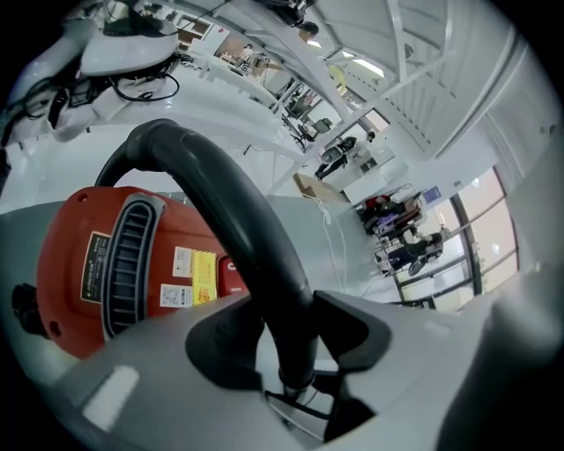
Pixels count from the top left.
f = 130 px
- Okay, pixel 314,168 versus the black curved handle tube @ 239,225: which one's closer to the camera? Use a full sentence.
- Weighing pixel 314,168 against the black curved handle tube @ 239,225 for camera distance, the nearer is the black curved handle tube @ 239,225.
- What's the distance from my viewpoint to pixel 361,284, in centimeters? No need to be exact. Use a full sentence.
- The estimated depth of pixel 361,284 from the camera is 142 centimeters.
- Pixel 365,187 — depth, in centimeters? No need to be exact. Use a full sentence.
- Along the camera's viewing axis, pixel 365,187 is 299 centimeters out.
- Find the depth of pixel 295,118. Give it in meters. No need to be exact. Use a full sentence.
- Pixel 295,118 is at a depth of 3.65 meters.
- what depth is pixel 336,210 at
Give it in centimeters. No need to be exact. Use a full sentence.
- Relative to the camera, pixel 336,210 sits at a depth of 198 centimeters.
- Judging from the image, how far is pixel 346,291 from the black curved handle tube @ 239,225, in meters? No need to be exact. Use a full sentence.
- Measured point to point, pixel 346,291 and the black curved handle tube @ 239,225 are 1.37 meters apart.
